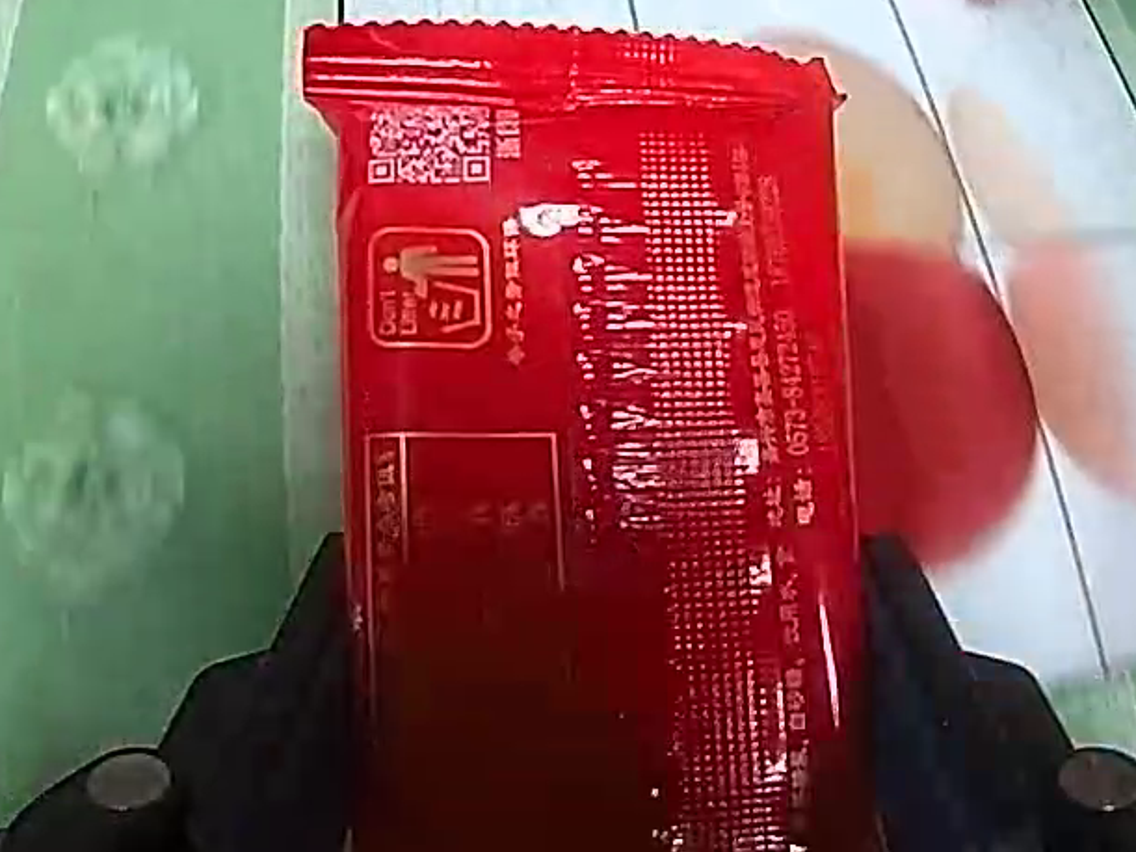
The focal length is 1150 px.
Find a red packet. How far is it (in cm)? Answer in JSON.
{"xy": [595, 460], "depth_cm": 10.8}
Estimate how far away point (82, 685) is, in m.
0.113
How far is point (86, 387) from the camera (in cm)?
13.1
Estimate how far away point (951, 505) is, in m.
0.147
